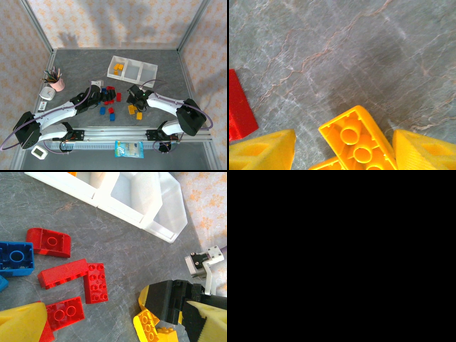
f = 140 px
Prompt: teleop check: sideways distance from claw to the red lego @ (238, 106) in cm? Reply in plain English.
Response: I'd say 9.7 centimetres to the left.

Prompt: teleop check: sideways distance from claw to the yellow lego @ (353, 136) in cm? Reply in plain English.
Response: I'd say 0.6 centimetres to the right.

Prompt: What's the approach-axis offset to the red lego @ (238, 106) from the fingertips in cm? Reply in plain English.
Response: 3.5 centimetres ahead.

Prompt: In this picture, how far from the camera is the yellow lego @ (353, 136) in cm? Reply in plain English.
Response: It's roughly 9.5 centimetres from the lens.

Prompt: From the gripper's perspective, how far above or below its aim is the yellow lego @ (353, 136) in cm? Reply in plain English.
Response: Just 0.2 centimetres down.

